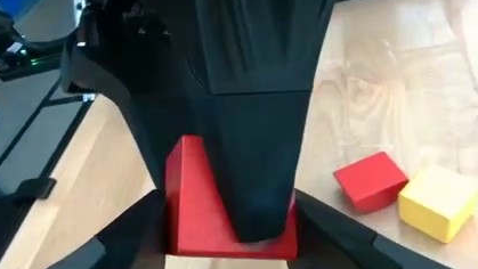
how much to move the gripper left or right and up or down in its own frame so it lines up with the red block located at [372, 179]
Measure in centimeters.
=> right: 11.3 centimeters; down: 5.5 centimeters
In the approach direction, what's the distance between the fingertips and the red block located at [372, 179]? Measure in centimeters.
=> 12.6 centimeters
